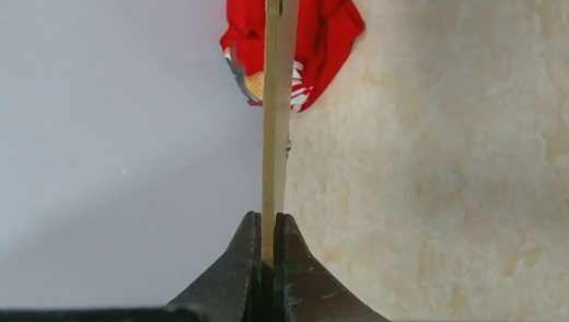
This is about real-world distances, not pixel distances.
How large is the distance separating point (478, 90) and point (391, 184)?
0.541ft

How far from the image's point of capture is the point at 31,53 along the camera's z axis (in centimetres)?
61.6

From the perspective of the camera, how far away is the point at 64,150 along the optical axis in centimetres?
66.1

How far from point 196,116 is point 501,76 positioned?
0.46m

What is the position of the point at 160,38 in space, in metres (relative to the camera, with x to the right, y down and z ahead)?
(-0.187, -0.183, 0.706)

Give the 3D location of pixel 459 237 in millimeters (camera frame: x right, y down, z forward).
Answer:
(190, 83, 520)

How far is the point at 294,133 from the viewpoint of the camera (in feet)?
2.50

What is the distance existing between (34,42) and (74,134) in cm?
13.3

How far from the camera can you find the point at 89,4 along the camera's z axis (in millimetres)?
643

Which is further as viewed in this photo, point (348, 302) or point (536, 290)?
point (536, 290)

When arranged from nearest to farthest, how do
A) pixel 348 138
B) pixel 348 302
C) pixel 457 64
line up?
pixel 348 302 → pixel 457 64 → pixel 348 138

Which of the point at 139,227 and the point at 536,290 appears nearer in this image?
the point at 536,290

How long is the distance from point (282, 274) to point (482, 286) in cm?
46.8

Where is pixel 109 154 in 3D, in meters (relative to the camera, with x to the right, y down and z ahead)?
(-0.261, -0.009, 0.697)

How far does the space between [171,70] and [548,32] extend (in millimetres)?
508

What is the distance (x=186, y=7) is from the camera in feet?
2.35

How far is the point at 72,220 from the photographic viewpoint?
26.99 inches

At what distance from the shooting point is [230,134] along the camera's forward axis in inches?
31.43

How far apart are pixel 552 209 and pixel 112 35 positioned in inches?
23.09

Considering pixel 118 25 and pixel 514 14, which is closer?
pixel 514 14

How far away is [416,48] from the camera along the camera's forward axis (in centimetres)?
54.7

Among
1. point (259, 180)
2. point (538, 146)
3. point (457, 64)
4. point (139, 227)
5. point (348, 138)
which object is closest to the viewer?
point (538, 146)

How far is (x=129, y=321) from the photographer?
0.03m
